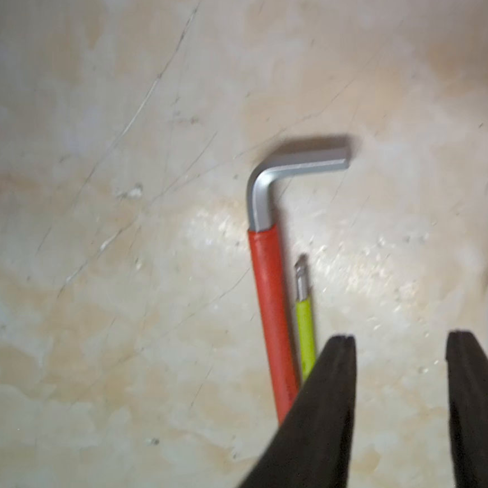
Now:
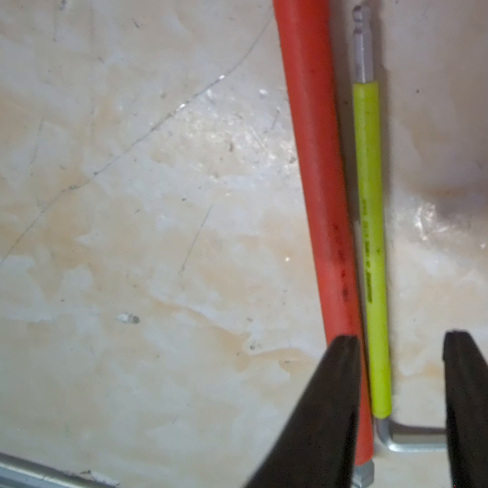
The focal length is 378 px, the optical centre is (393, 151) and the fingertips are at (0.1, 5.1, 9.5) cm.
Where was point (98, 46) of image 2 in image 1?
[153, 281]
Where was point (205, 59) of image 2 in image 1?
[214, 285]
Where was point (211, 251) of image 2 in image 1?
[210, 393]
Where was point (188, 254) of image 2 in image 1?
[196, 396]
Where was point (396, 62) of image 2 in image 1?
[317, 283]
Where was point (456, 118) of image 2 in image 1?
[353, 312]
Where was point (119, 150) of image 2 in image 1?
[158, 335]
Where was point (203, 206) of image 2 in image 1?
[207, 365]
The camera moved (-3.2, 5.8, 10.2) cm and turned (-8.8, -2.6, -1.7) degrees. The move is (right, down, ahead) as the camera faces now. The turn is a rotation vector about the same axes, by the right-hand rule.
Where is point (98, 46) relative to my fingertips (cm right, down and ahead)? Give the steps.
Match in image 1: (153, 281)
Lens distortion: small, but non-square pixels can throw off triangulation
Depth by eye ~ 11.2 cm
Right of the camera ~ -8.8 cm
Down from the camera ~ -2.9 cm
Offset = (right, down, depth) - fingertips = (-8.8, -2.9, 11.2) - (0.1, 5.1, 9.5) = (-8.9, -8.0, 1.7) cm
Between the fingers? no
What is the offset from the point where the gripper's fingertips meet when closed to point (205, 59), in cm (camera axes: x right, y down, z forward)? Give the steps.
Match in image 1: (214, 285)
Lens distortion: small, but non-square pixels can throw off triangulation
Depth by eye ~ 11.1 cm
Right of the camera ~ -5.5 cm
Down from the camera ~ -2.5 cm
Offset = (right, down, depth) - fingertips = (-5.5, -2.5, 11.1) - (0.1, 5.1, 9.5) = (-5.6, -7.6, 1.6) cm
Between the fingers? no
